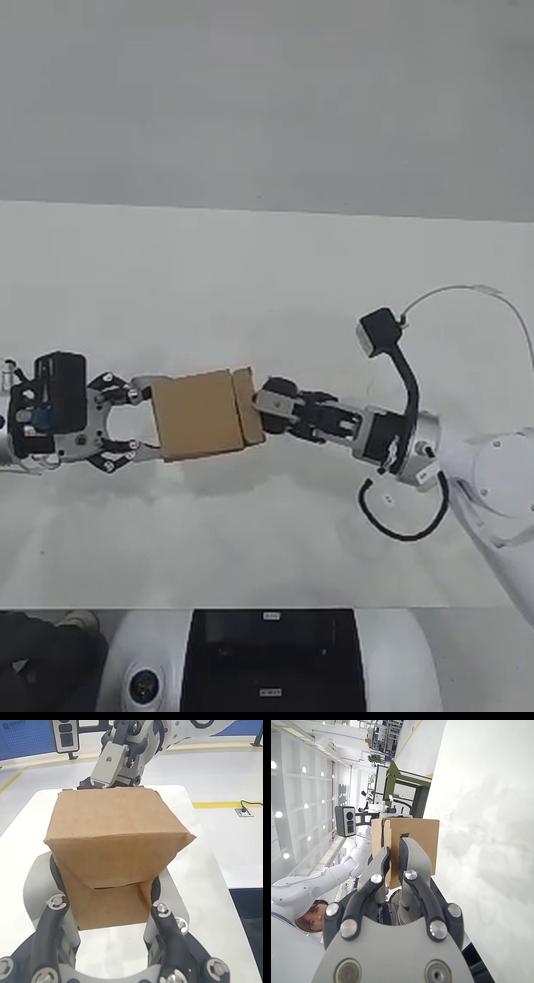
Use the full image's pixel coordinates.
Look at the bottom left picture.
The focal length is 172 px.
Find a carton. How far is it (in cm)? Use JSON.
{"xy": [114, 826], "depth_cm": 8.9}
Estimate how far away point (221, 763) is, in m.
2.098
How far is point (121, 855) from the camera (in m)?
0.092
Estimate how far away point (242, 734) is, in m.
2.386
